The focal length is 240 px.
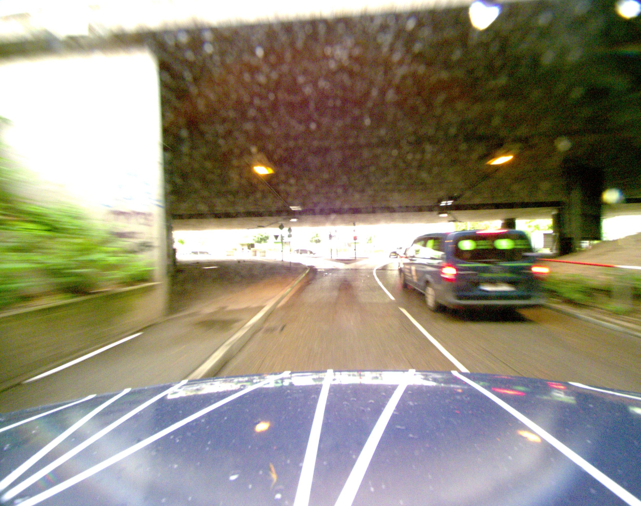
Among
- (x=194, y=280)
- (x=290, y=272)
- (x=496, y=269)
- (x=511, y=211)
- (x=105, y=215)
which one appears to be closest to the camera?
(x=496, y=269)

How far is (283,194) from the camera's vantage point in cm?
1270

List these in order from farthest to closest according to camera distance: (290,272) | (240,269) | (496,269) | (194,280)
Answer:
(240,269), (290,272), (194,280), (496,269)

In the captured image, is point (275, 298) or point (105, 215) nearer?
point (105, 215)

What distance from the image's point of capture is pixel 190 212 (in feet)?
55.8

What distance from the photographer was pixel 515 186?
37.3 feet

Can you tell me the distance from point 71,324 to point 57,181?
3447 mm

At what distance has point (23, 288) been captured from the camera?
11.2ft

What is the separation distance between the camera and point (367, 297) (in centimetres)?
787

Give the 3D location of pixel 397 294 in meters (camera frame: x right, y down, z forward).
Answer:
(2.66, 1.42, 8.26)

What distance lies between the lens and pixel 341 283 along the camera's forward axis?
1148cm

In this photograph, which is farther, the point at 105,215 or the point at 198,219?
the point at 198,219

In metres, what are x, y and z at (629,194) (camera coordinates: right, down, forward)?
(18.38, -3.49, 13.53)

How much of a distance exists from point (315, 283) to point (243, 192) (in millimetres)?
5634

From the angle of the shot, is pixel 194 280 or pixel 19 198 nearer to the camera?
pixel 19 198

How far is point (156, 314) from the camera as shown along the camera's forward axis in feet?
15.9

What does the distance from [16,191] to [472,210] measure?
25.4 m

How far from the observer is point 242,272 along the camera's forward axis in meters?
15.7

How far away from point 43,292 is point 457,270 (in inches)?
254

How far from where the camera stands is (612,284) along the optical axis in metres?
4.45

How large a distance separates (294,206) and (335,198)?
9.59 feet

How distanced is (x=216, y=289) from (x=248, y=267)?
10.1 m

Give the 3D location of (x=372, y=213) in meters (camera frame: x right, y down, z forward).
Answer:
(4.79, -3.60, 21.82)
